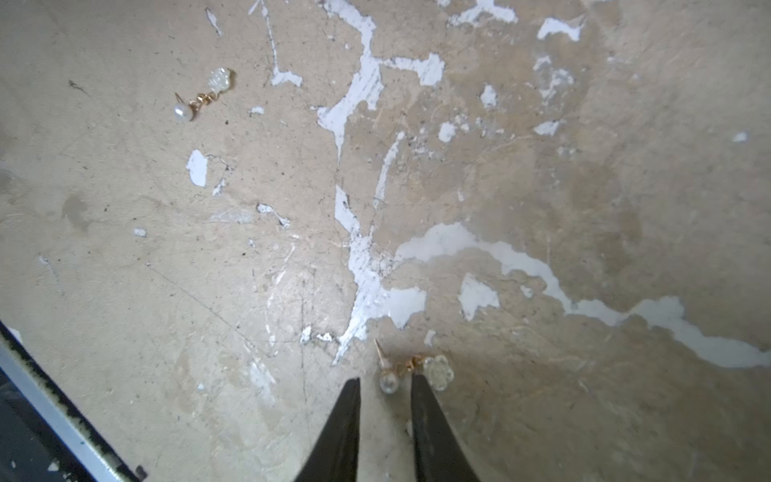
Which side would I find the earring seen at (186, 111) on relative to my fingers, left or right? Tell me briefly. Left, that's it.
Which vertical adjustment, up or down in the camera picture, aims the jaws straight at the earring seen at (186, 111)? Tell me briefly. Up, toward the earring seen at (186, 111).
Depth of the earring seen at (186, 111) from the viewer? Tell me briefly. About 13.2 cm from the camera.
